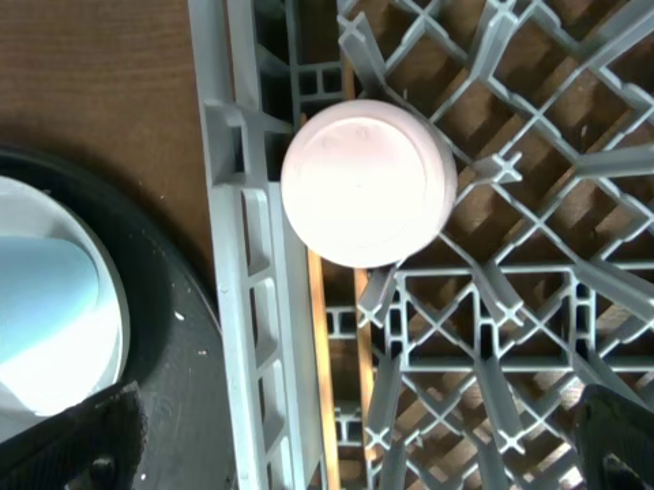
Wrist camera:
### From the camera, how far is pixel (x=577, y=462)? No need to be exact.
Pixel (x=577, y=462) lies at roughly 0.24 metres from the camera.

### What distance is pixel (x=414, y=418) from the camera at? No need to be exact.
From the lens, pixel (x=414, y=418) is about 0.27 metres away.

### What distance separates pixel (x=40, y=415) from the camera? No need to be exact.
The camera's distance to pixel (x=40, y=415) comes out to 0.33 metres.

### please estimate depth for pixel (x=158, y=180)
No need to be exact.
From the lens, pixel (x=158, y=180) is about 0.29 metres away.

### Is pixel (x=116, y=46) nearer than 0.53 metres to the camera or not? Reply YES or NO.
YES

### From where this photo was taken, how far away is pixel (x=76, y=59)? No need to be exact.
The estimated depth of pixel (x=76, y=59) from the camera is 0.29 metres.

### Let me know the depth of pixel (x=172, y=30). No need to be exact.
The picture puts pixel (x=172, y=30) at a depth of 0.28 metres.

### Pixel (x=158, y=180) from pixel (x=116, y=46), distance? No need to be exact.
The real-world distance between pixel (x=158, y=180) and pixel (x=116, y=46) is approximately 0.09 metres.

